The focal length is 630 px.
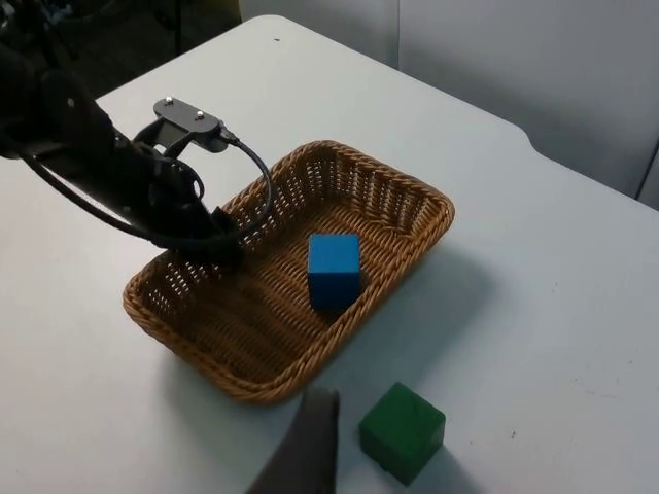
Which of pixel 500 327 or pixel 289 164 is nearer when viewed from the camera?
pixel 500 327

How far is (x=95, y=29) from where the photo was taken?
265.2 centimetres

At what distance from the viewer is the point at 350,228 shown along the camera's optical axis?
700 millimetres

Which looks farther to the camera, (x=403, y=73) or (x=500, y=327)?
(x=403, y=73)

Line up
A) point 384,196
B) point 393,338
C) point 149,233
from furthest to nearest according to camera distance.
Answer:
point 384,196 → point 393,338 → point 149,233

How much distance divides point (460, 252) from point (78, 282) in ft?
1.35

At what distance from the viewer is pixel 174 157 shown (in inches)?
21.14

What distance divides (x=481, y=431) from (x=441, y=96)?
50.0 cm

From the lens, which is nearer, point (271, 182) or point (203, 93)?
point (271, 182)

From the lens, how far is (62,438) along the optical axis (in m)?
0.56

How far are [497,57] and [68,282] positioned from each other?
0.60 metres

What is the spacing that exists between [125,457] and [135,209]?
0.21 m

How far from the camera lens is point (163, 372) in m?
0.60

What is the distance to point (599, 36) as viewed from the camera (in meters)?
0.71

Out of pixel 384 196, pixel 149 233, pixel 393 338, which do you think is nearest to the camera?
pixel 149 233

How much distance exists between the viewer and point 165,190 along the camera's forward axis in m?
0.52

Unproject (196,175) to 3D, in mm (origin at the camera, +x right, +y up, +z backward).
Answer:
(-117, 79, -556)

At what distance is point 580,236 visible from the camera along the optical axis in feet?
2.24

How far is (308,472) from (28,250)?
0.71m

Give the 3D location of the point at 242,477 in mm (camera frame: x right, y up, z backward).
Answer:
(-71, -177, -525)

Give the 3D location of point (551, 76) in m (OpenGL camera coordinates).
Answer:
(0.278, 0.235, -0.790)

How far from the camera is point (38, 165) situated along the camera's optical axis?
44.5 centimetres

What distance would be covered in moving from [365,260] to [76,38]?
2.40m
